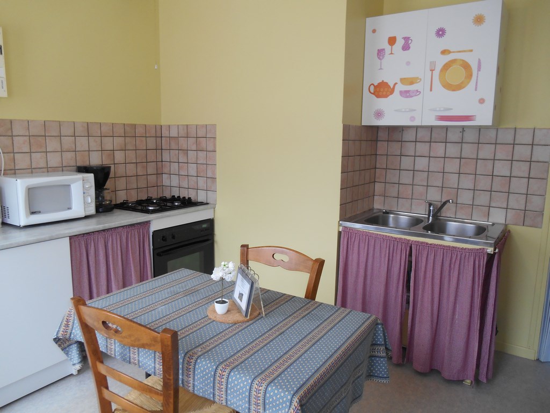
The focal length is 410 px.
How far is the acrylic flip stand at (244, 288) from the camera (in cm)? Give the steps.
Edges: (240, 264), (248, 318)
Actual size ≈ 20.0 cm
Size in the image = √((248 − 240)² + (318 − 264)²) = 55 px
Distance = focal length × actual size ÷ size in the image = 410 × 20.0 ÷ 55 = 149.1 cm
